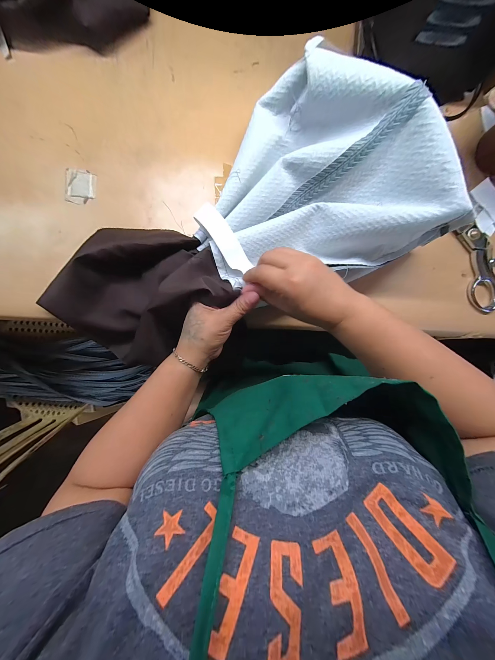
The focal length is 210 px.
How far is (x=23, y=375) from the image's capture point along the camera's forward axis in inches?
25.12

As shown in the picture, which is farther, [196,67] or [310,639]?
[196,67]

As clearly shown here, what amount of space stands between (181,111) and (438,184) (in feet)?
1.197

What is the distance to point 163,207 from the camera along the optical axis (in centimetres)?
32.8

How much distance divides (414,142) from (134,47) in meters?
0.424

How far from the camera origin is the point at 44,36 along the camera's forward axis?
31.1 cm

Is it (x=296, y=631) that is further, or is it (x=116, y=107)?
(x=116, y=107)

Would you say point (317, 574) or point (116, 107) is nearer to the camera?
point (317, 574)

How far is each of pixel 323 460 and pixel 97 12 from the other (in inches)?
23.95

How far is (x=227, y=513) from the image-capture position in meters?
0.136

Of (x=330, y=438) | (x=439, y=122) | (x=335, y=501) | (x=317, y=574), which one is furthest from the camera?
(x=439, y=122)

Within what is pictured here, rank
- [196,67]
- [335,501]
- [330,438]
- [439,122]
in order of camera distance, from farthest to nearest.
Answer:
[196,67]
[439,122]
[330,438]
[335,501]

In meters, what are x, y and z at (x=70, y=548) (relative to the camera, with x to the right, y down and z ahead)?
(-0.127, 0.157, 0.153)

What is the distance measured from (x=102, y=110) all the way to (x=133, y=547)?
53.1 centimetres

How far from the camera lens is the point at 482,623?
0.334ft

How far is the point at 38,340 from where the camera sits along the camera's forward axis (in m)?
0.704

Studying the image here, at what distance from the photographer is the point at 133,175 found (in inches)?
12.91

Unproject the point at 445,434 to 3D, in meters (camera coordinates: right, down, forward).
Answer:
(0.152, 0.080, 0.163)

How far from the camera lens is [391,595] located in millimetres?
113

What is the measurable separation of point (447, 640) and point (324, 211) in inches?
13.21

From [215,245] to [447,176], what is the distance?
9.79 inches

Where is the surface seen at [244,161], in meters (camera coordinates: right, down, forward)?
(-0.004, -0.217, 0.274)

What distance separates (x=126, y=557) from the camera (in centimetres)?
13.4
